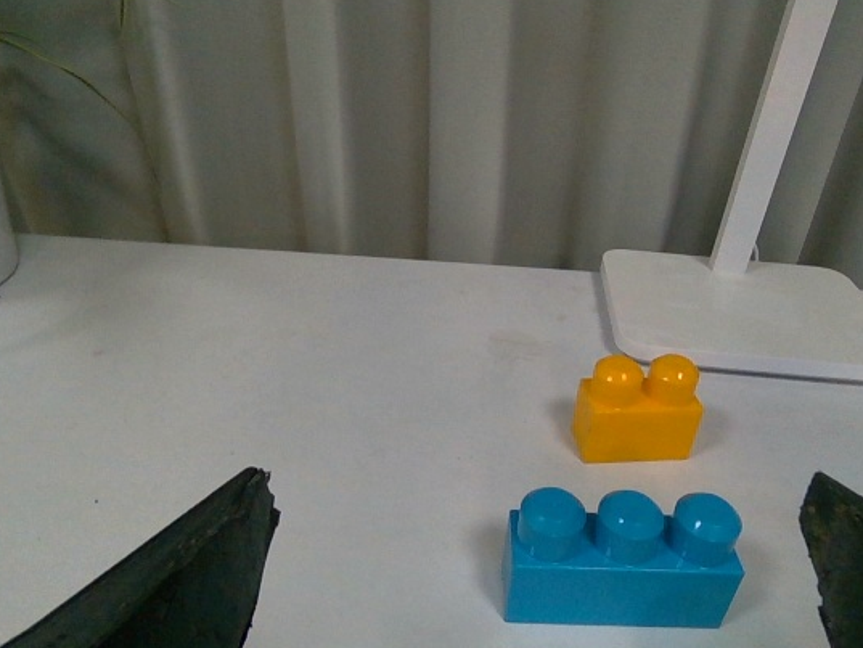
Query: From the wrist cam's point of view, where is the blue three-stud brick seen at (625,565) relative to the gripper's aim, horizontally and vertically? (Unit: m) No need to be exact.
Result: 0.05 m right, 0.13 m down.
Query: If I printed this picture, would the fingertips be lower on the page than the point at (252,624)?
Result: No.
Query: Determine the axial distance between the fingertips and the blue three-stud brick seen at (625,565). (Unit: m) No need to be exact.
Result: Around 0.11 m.
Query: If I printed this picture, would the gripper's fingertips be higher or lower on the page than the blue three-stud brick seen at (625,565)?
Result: Higher.
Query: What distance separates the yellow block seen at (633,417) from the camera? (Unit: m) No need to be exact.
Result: Around 0.35 m.
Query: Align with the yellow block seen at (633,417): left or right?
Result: Right.
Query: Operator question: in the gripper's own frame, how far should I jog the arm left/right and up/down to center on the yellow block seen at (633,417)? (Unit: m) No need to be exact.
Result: 0.08 m right, 0.13 m down.
